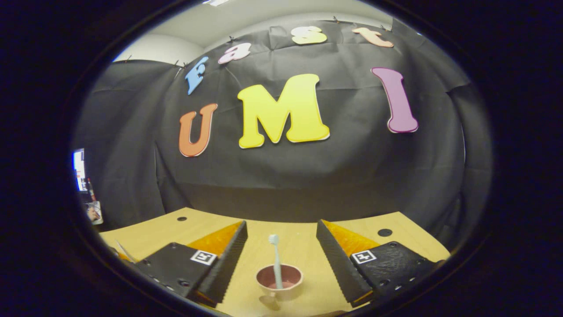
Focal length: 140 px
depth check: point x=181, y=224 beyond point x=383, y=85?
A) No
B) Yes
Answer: B)
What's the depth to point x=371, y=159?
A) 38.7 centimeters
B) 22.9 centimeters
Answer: A)
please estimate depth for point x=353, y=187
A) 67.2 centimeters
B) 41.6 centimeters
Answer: B)
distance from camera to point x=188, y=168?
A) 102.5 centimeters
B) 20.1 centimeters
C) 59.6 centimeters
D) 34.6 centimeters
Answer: C)
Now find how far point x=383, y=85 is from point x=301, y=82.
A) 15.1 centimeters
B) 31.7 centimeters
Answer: B)
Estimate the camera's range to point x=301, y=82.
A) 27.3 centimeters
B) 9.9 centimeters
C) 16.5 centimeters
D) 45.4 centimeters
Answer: D)
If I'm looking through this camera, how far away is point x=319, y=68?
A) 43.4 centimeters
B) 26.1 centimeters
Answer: A)
